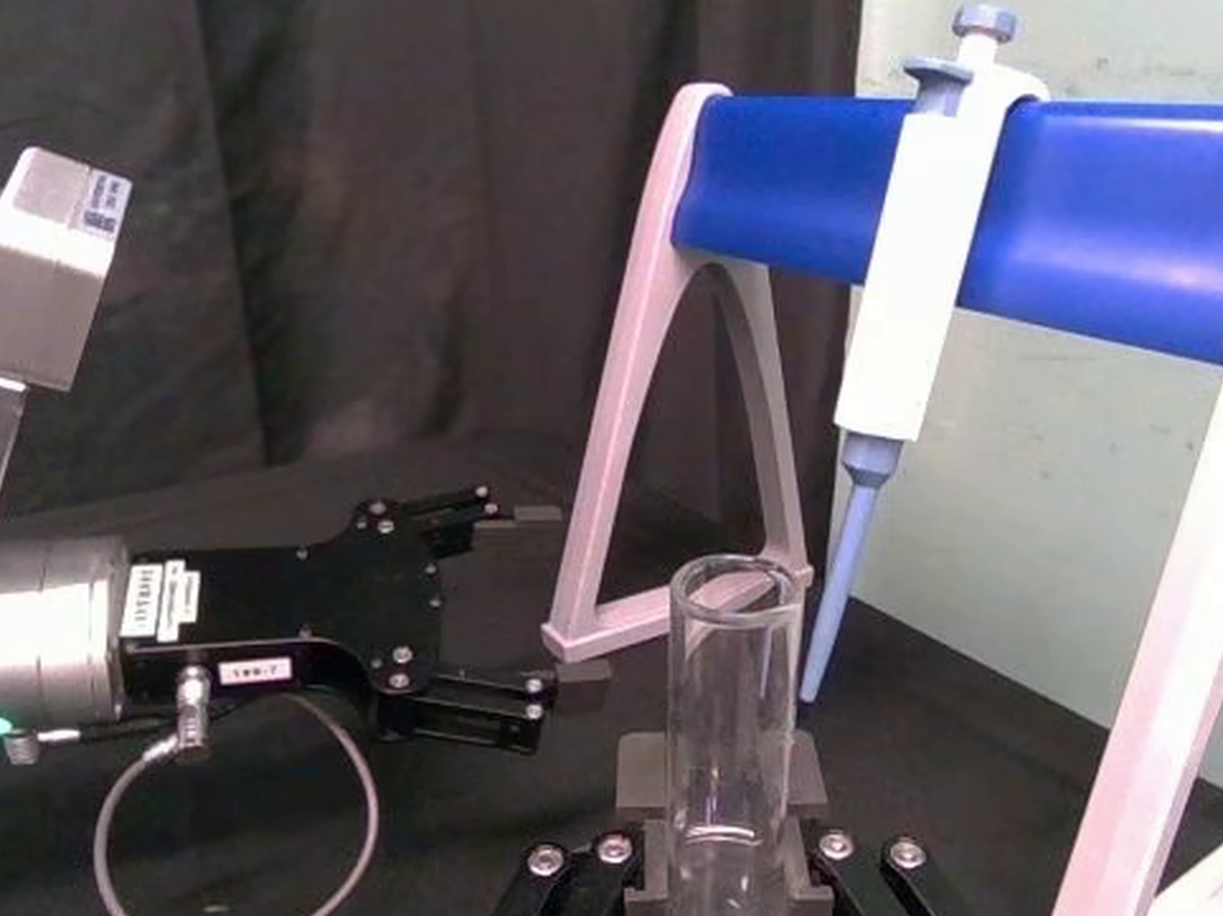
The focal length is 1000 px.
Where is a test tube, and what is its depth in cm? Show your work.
Pixel: (724, 587)
Edge pixels: (667, 759), (786, 763)
Size in pixels = sqrt((786 - 667)^2 + (763 - 759)^2) = 119 px
Real size: about 1.6 cm
Distance = focal length * real size / size in pixels = 1000 * 1.6 / 119 = 13.4 cm
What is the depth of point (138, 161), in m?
0.622
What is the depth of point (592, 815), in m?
0.404
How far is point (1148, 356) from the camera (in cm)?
72.5
